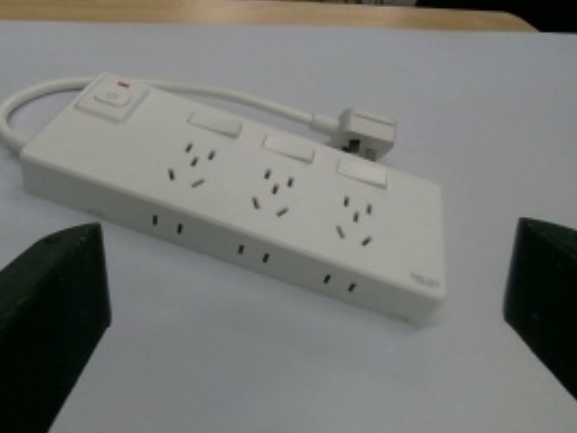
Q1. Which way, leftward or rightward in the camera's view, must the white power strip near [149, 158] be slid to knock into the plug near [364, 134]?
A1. Rightward

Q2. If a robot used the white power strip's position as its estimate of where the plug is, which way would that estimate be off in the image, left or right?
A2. Left

